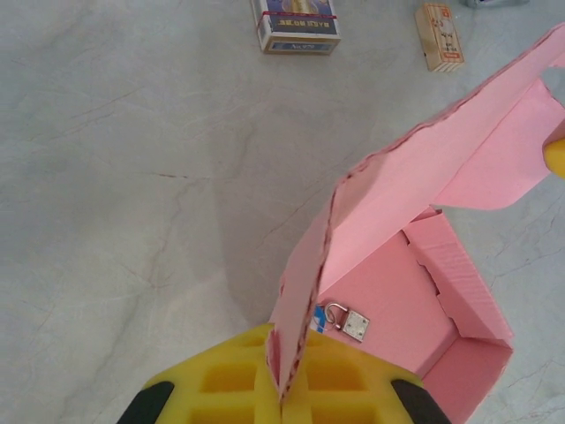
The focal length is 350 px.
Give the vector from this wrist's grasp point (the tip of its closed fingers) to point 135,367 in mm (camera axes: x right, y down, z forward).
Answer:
(-80, 51, 100)

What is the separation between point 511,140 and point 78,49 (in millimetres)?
253

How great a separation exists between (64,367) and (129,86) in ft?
0.55

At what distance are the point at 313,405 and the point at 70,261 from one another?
7.16 inches

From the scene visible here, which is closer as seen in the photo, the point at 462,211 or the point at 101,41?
the point at 101,41

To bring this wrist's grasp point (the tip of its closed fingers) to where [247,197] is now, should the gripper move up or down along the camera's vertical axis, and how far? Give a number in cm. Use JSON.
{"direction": "up", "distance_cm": 4.6}

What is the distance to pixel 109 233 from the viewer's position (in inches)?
7.92

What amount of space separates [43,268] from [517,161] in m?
0.26

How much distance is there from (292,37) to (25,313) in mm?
239

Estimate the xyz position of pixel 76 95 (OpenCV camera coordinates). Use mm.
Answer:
(-123, -72, 210)

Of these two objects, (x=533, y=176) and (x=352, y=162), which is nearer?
(x=533, y=176)

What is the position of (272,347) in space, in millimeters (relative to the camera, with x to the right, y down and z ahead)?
(-1, 29, 73)

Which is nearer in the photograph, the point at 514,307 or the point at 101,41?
the point at 101,41

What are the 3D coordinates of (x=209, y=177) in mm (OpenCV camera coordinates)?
(-44, -23, 227)

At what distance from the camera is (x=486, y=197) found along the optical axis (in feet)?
0.65

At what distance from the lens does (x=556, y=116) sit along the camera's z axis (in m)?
0.16

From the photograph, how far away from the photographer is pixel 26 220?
18.9 cm

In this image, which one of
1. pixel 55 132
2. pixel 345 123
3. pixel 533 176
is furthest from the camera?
pixel 345 123

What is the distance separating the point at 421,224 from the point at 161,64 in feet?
0.69

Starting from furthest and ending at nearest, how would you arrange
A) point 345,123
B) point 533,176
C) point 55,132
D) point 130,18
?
1. point 345,123
2. point 130,18
3. point 55,132
4. point 533,176

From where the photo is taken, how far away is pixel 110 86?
21.8 cm

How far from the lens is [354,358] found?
71 millimetres

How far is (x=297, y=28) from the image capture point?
0.25 meters

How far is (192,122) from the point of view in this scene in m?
0.23

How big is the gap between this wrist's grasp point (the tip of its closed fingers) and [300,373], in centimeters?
2.8

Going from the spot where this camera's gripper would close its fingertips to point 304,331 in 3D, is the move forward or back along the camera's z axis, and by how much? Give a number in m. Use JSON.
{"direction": "back", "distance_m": 0.030}

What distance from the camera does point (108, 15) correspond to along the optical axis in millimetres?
226
